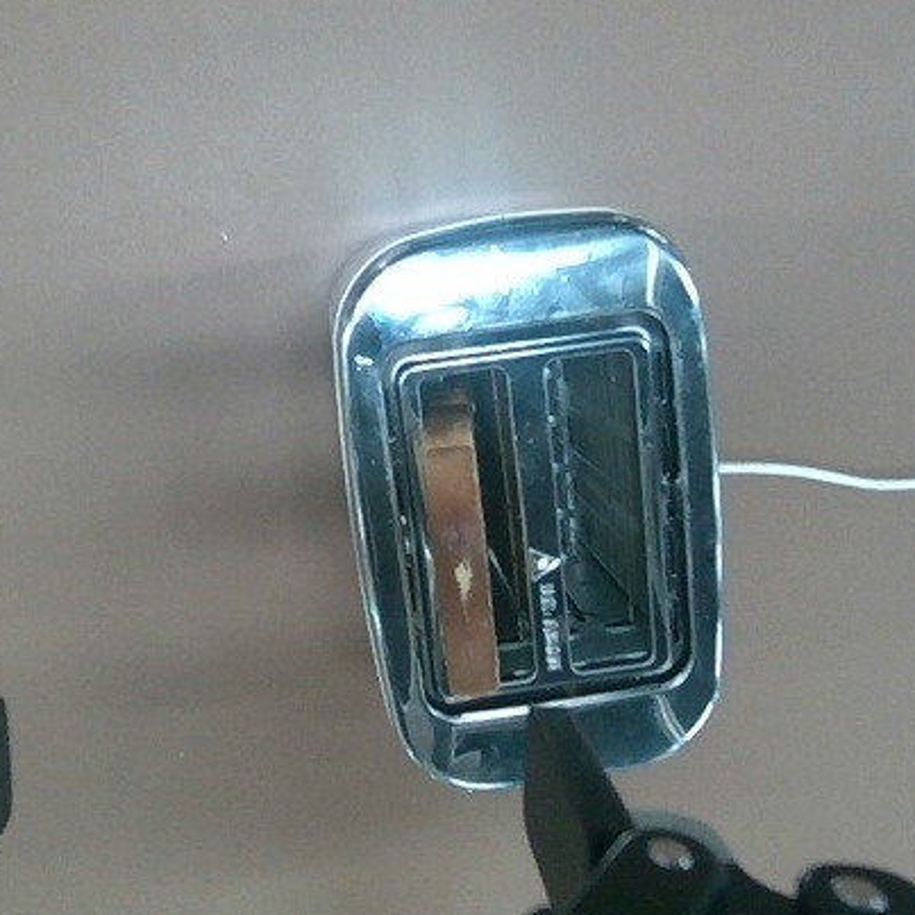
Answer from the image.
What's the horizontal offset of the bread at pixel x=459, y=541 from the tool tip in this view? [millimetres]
Right 58 mm.
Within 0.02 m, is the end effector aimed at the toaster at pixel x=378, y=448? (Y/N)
N.
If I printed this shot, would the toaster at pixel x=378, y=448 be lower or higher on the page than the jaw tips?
Higher.
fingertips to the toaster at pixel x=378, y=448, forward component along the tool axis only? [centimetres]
20.5 cm.
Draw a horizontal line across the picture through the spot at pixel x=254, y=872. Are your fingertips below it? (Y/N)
N.
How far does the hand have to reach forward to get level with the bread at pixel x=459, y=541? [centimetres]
15.6 cm.
